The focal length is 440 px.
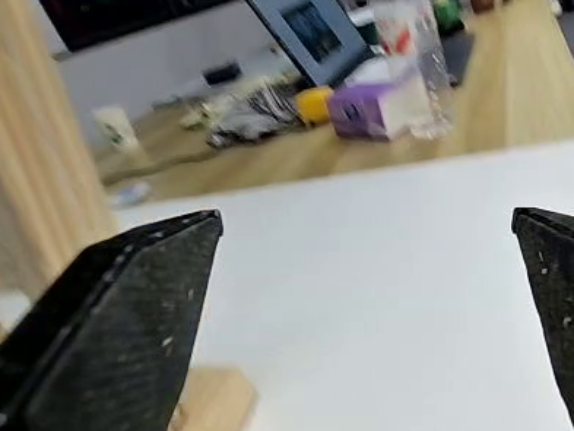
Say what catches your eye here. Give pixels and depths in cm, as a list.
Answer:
- bottle (400, 18): 49.2 cm
- laptop (308, 27): 88.5 cm

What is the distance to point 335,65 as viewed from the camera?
0.90 metres

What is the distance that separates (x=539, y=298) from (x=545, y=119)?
463mm

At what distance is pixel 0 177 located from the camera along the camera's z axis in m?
0.16

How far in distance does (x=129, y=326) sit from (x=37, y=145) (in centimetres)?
12.5

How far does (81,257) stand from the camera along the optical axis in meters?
0.08

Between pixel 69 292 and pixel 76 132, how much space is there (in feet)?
0.43

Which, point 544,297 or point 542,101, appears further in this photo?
point 542,101

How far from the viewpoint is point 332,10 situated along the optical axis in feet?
3.26

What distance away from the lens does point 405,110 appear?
1.809 ft

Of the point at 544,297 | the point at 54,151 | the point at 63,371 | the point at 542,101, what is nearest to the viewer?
the point at 63,371

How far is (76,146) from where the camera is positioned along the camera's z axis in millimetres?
182

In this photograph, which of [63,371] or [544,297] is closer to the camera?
[63,371]

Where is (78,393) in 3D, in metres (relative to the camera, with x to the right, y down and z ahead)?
(-0.026, 0.022, 0.061)

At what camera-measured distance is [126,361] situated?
0.231 ft

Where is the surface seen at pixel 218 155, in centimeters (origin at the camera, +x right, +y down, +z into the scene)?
(-10.8, -9.8, 74.5)

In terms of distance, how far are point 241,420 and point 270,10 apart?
2.429ft

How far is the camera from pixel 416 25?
49.7cm
